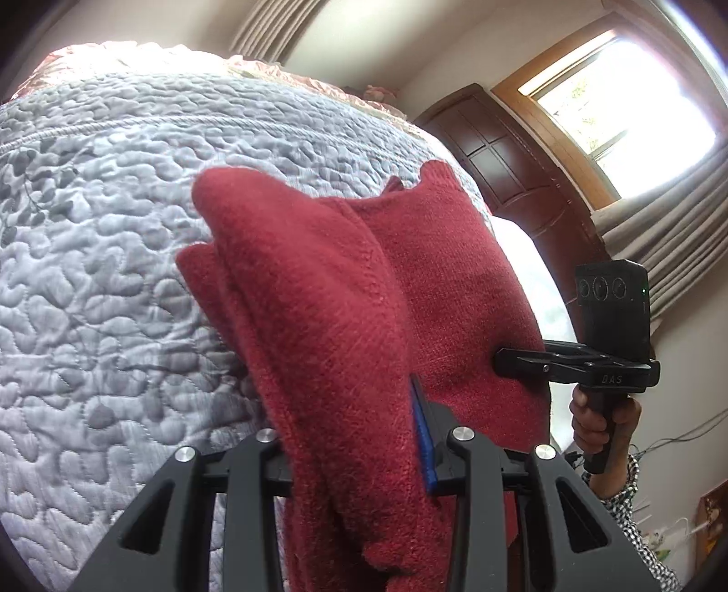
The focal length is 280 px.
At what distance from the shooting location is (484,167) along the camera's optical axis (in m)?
1.219

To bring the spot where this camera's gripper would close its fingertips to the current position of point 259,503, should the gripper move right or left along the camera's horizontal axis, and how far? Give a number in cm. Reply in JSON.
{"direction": "left", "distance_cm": 2.4}

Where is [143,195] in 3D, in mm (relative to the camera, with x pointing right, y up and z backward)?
(-167, 87, -149)

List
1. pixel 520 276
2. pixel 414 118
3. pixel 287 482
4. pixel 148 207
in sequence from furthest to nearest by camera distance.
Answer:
pixel 414 118 → pixel 520 276 → pixel 148 207 → pixel 287 482

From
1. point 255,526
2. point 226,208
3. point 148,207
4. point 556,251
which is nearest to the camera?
point 255,526

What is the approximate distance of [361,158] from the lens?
1.014ft

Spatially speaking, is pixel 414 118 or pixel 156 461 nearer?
pixel 156 461

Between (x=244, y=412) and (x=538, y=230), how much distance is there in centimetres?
135.3

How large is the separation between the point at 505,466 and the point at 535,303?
688 millimetres

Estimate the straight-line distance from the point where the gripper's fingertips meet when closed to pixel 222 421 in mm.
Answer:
91

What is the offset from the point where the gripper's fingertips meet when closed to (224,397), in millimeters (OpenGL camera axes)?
(-85, -19, -20)

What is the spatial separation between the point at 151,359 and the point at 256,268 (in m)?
0.106

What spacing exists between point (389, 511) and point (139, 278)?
7.35 inches

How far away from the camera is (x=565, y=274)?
101.3cm

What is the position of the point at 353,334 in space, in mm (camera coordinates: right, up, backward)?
(-3, -8, -93)

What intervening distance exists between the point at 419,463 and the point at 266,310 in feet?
0.230

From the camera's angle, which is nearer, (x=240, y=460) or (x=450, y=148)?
(x=240, y=460)

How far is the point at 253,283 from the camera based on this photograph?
0.292 feet

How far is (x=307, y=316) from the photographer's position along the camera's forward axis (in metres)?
0.087

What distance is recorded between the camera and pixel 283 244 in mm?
97

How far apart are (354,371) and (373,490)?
3.8 centimetres

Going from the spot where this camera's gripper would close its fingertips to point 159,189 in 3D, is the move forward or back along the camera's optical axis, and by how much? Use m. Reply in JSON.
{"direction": "forward", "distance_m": 0.029}

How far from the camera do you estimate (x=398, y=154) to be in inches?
14.20

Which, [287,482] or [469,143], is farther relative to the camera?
[469,143]

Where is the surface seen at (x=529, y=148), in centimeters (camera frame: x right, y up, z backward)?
(85.5, 83.4, -107.8)

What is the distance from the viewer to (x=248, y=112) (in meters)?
0.226

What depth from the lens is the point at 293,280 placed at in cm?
9.0
